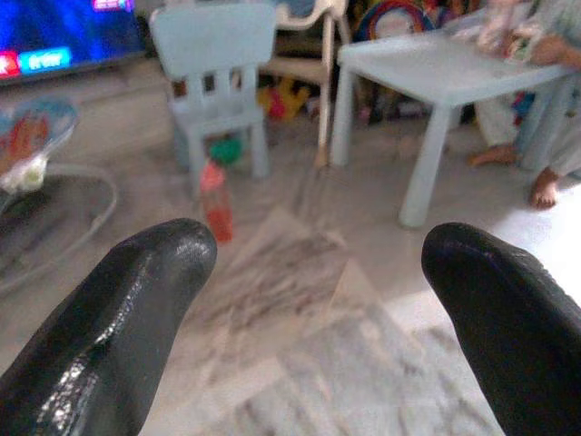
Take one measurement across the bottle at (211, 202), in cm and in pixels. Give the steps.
Real size ≈ 8.2 cm
Edge pixels: (202, 204), (229, 199)
Size in pixels = sqrt((229 - 202)^2 + (204 - 199)^2) = 27 px
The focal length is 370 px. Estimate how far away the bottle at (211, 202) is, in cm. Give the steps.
Depth = focal length * real size / size in pixels = 370 * 8.2 / 27 = 112.4 cm
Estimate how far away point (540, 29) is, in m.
1.106
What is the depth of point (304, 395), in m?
0.829
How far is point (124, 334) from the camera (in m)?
0.060
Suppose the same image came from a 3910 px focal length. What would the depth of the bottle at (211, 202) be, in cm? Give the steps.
Depth = focal length * real size / size in pixels = 3910 * 8.2 / 27 = 1187.5 cm
